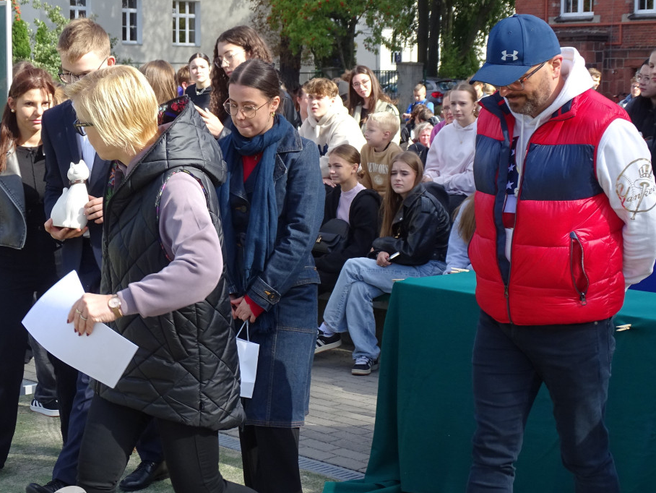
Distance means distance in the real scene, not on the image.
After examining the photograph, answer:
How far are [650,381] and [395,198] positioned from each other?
11.5ft

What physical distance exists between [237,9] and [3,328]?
122 ft

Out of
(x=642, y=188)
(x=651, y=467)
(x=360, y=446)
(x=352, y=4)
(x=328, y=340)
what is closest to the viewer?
(x=642, y=188)

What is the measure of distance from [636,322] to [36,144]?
2.95 meters

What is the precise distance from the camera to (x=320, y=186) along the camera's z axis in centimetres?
372

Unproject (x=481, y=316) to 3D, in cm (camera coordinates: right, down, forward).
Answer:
(52, 24, 331)

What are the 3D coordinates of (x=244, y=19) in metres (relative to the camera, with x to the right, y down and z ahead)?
(-3.46, -9.43, 40.57)

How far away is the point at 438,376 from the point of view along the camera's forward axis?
411 cm

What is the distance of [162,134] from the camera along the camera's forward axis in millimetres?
3011

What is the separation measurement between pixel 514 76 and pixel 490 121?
1.01 ft

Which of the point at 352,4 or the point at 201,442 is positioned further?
the point at 352,4

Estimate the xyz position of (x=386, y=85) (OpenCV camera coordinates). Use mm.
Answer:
(1997, -5451, 33079)

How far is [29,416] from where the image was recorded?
18.7ft

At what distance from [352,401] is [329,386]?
0.43 metres

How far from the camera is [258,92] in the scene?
11.7 ft

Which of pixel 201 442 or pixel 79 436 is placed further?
pixel 79 436

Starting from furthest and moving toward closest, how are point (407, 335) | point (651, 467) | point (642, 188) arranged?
point (407, 335), point (651, 467), point (642, 188)

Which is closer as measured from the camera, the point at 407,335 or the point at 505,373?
the point at 505,373

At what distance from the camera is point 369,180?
807 centimetres

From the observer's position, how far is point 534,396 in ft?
10.8

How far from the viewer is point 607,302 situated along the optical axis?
305 centimetres

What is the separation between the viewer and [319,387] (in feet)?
21.1

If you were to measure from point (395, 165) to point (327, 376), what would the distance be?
153 centimetres
